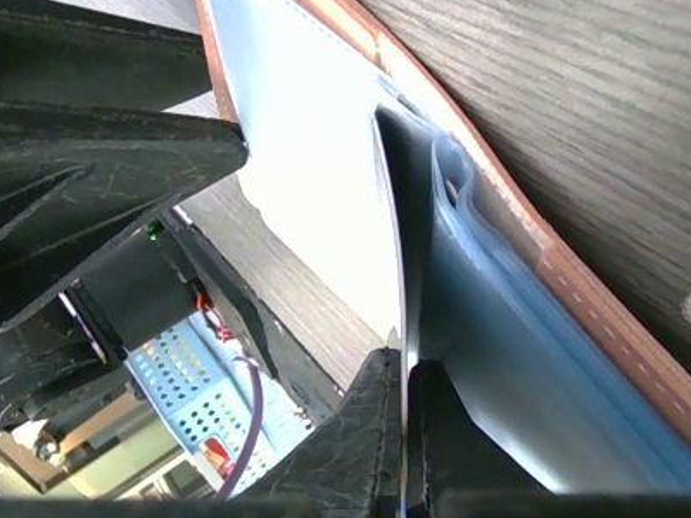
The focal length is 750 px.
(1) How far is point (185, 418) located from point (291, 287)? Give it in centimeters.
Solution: 59 centimeters
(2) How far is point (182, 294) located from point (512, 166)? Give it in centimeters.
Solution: 39 centimeters
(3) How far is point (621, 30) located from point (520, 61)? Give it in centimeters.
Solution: 2 centimeters
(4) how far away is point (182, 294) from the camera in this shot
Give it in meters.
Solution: 0.47 meters
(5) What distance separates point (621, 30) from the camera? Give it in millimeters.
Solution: 74 millimeters
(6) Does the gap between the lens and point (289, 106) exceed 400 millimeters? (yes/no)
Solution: No
